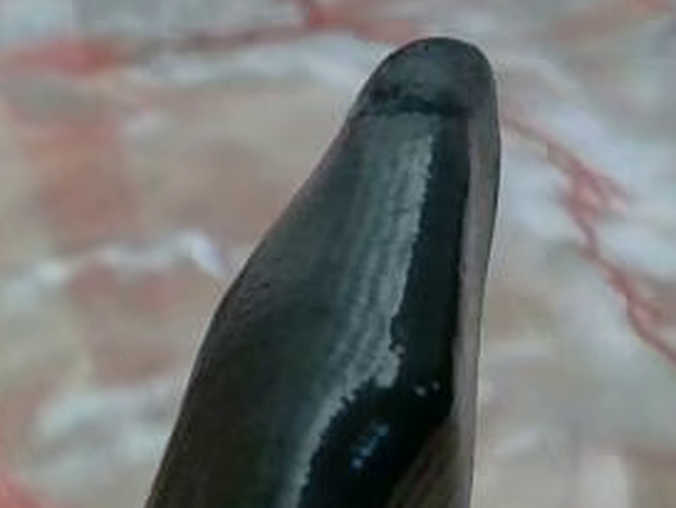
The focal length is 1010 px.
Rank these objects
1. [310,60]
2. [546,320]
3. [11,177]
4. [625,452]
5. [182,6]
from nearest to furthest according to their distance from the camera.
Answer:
1. [625,452]
2. [546,320]
3. [11,177]
4. [310,60]
5. [182,6]

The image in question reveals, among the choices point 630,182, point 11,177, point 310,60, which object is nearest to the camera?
point 630,182

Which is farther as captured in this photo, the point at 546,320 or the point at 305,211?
the point at 546,320

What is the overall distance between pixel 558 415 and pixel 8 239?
189mm

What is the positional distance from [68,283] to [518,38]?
0.230 meters

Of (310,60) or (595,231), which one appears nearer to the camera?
(595,231)

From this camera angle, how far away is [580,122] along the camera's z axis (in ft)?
1.184

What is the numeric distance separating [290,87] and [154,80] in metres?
0.064

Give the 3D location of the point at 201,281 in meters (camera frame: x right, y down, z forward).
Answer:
(-0.039, 0.007, 0.302)

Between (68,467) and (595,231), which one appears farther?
(595,231)

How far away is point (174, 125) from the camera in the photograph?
0.396 metres

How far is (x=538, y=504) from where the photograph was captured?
0.703ft

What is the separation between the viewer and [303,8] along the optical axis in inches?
19.73

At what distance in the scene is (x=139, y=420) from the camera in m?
0.255

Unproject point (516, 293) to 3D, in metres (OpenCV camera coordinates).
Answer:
(0.050, 0.011, 0.277)

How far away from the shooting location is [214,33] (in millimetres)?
480

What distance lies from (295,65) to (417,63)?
1.166ft

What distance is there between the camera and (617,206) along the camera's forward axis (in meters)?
0.308

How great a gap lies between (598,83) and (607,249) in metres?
0.124

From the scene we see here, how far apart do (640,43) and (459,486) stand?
39.4 centimetres

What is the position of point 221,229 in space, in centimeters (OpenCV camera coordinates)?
(-3.6, -0.9, 32.4)

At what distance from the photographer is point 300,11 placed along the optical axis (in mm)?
498

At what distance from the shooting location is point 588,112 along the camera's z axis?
0.366 metres
